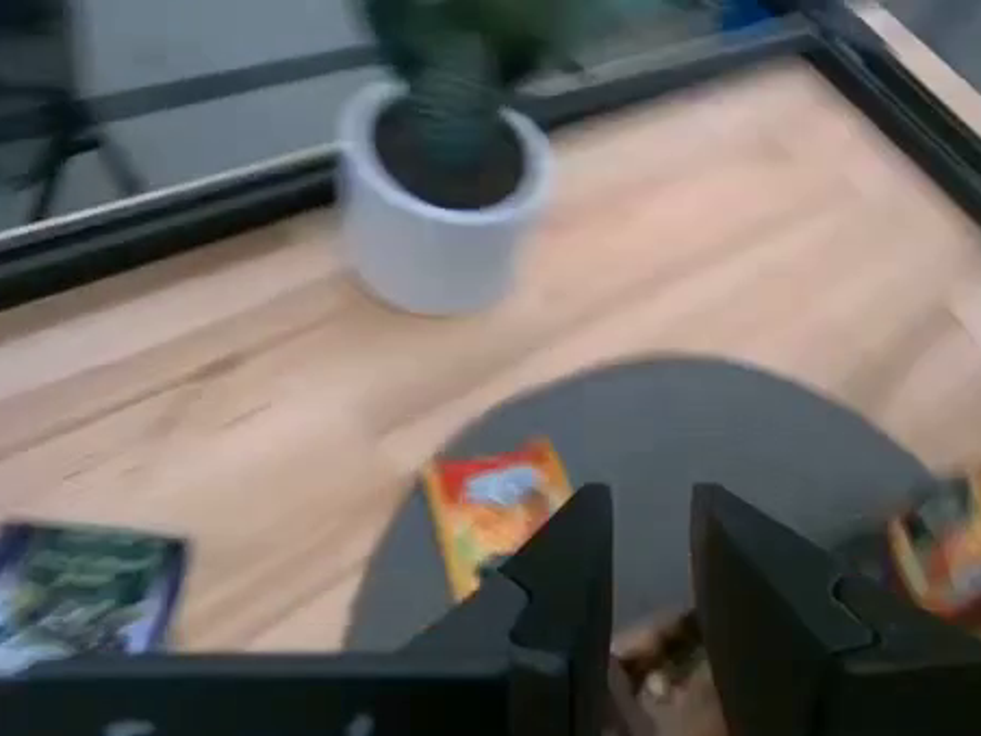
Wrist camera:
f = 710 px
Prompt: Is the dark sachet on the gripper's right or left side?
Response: Left, judging by the image.

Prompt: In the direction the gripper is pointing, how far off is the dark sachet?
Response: Approximately 11.5 cm.

